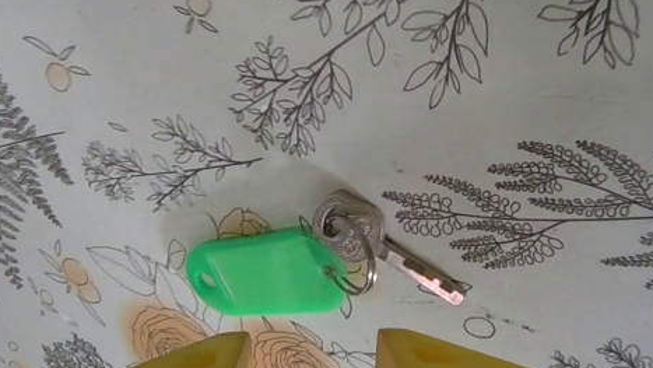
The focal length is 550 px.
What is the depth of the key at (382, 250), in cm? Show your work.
Physical size ≈ 3.5 cm
Edges: (323, 204), (455, 306)
Size in the image = sqrt((455 - 323)^2 + (306 - 204)^2) = 167 px
Depth = focal length * physical size / size in the image = 550 * 3.5 / 167 = 11.5 cm
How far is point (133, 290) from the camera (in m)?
0.164
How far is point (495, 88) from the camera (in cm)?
9.4
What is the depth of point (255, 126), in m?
0.120
